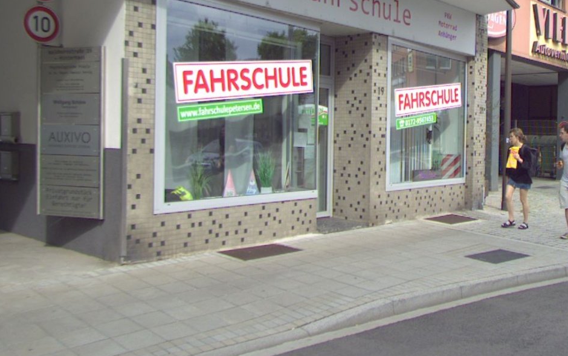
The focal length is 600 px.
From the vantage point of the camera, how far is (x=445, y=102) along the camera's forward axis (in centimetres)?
1088

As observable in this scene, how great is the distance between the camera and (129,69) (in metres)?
6.42

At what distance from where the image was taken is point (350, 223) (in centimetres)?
917

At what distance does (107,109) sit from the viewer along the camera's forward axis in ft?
21.0

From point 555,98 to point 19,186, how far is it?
2127 cm

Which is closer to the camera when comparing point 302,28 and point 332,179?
point 302,28

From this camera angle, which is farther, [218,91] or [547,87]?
[547,87]

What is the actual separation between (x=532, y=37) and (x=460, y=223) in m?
8.81

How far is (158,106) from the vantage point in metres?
6.66

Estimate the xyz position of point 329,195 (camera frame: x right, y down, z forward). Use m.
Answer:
(0.76, 0.28, 9.81)

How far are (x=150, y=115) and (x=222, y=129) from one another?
1853 millimetres

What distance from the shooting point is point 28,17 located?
6765 millimetres

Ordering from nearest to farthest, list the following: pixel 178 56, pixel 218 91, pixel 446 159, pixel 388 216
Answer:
pixel 218 91 → pixel 178 56 → pixel 388 216 → pixel 446 159

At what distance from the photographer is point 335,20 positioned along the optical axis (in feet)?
28.0

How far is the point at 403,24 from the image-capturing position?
964 centimetres

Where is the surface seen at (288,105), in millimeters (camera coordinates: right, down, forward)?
(80, -1074, 9132)

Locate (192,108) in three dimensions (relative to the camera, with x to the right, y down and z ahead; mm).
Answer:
(-1046, -778, 7018)

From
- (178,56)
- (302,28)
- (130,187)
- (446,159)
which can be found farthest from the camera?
(446,159)

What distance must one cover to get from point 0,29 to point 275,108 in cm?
403

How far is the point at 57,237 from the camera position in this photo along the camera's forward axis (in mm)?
7679

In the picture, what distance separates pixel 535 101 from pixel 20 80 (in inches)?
836

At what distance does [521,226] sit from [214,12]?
19.3ft

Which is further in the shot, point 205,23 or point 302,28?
point 302,28
